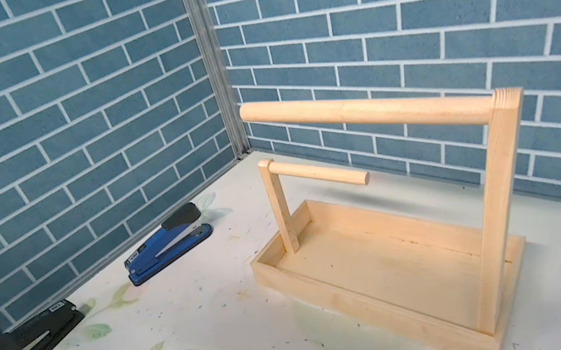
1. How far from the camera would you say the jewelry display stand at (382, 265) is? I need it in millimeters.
approx. 502mm
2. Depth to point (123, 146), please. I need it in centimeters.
approx. 75.0cm
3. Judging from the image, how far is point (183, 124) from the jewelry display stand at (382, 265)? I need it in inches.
approx. 21.4in
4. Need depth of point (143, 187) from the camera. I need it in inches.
approx. 31.3in
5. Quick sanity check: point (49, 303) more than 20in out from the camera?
yes
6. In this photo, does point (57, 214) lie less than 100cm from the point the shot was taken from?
yes
